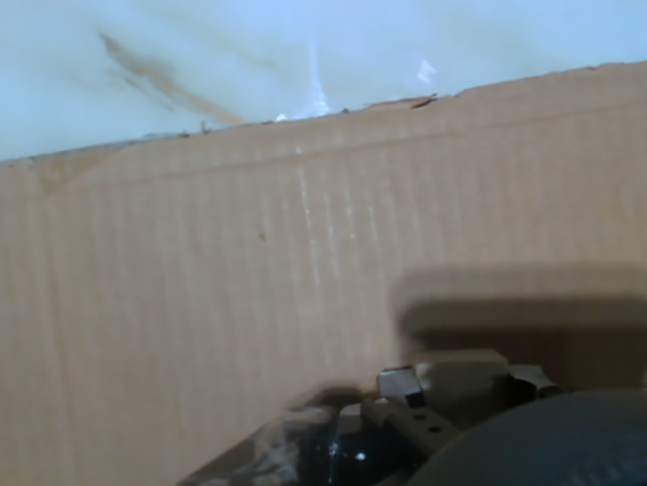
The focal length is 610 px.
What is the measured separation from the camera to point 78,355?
0.765 feet

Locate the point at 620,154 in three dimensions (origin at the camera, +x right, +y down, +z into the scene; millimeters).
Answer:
(110, -33, 222)

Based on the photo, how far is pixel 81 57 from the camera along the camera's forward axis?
24.0cm

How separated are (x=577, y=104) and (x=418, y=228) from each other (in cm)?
7.5

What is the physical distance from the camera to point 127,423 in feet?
0.759

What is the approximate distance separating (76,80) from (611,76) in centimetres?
20.2

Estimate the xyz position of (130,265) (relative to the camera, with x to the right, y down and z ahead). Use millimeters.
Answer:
(-72, 8, 233)

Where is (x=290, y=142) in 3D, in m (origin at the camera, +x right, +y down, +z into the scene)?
(-0.012, -0.038, 0.230)

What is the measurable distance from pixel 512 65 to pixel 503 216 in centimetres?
5.7

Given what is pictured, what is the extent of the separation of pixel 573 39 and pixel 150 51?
161 millimetres

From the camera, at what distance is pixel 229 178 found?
23.1 cm

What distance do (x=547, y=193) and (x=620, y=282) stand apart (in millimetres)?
42

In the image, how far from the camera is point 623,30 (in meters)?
0.226

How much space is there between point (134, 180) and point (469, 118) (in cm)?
12.8

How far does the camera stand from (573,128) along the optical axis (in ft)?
0.732

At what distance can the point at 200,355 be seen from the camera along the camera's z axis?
0.230 meters

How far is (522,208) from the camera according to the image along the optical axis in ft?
0.734

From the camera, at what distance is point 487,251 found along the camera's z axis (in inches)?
8.83
